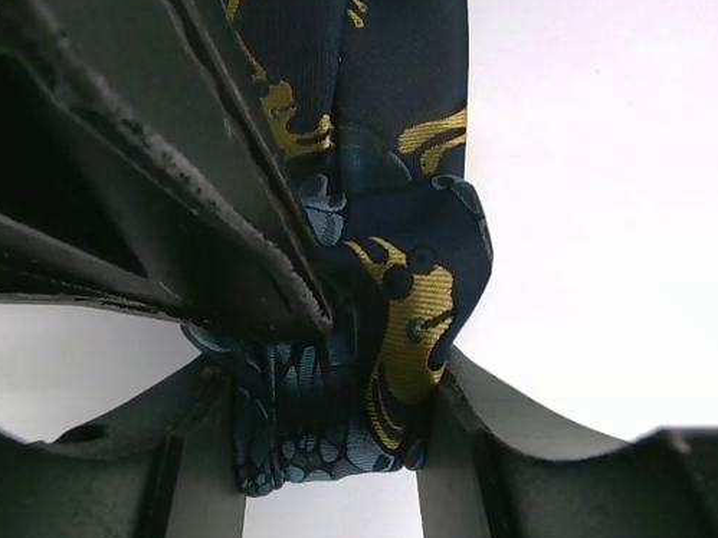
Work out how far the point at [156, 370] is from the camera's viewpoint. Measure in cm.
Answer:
16.0
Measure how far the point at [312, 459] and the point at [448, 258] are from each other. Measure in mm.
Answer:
48
